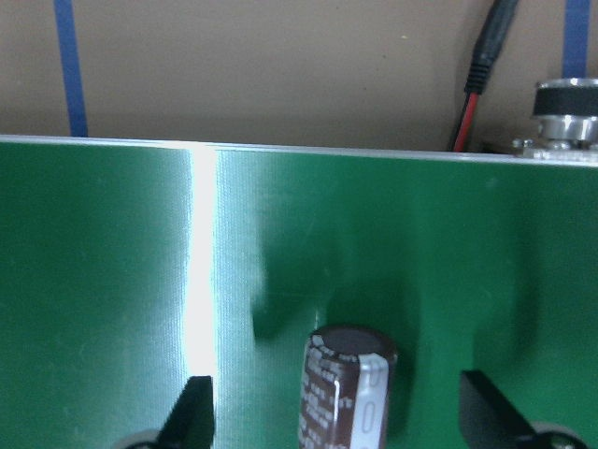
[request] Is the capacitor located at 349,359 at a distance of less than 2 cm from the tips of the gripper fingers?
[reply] nope
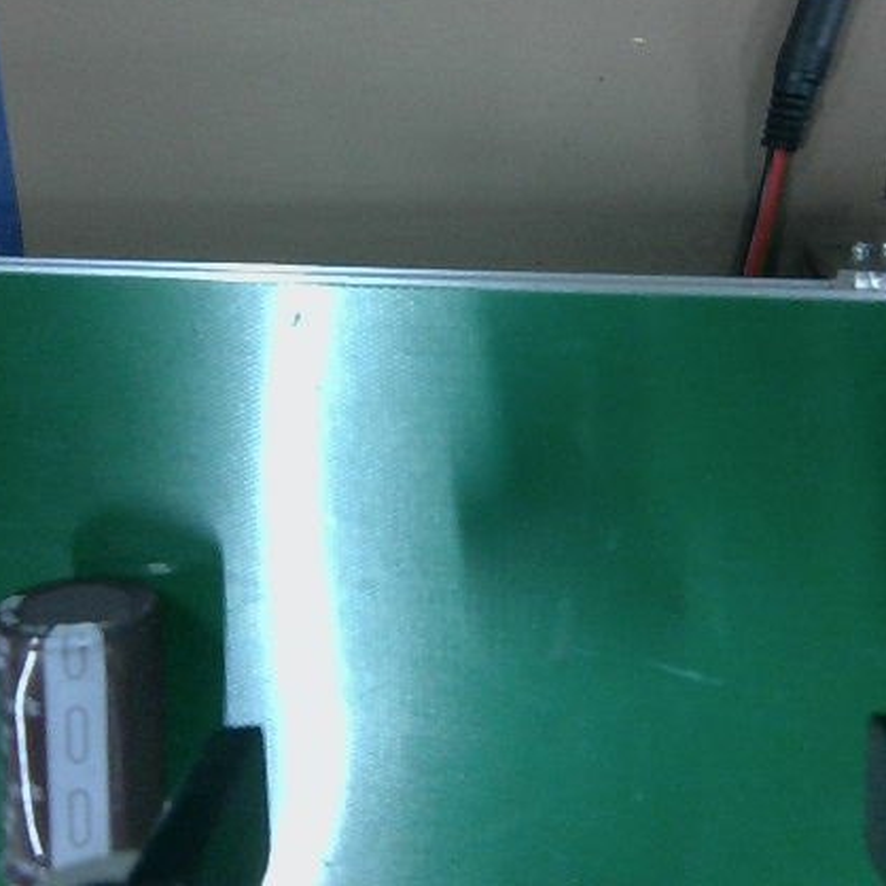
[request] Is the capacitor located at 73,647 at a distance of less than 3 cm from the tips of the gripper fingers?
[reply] nope
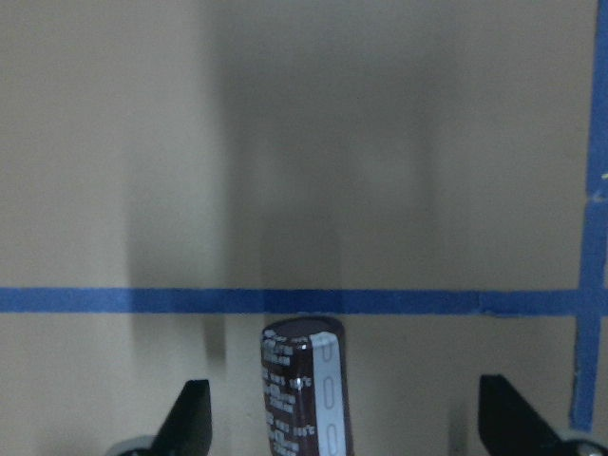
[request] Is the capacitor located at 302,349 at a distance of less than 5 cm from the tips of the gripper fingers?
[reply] yep
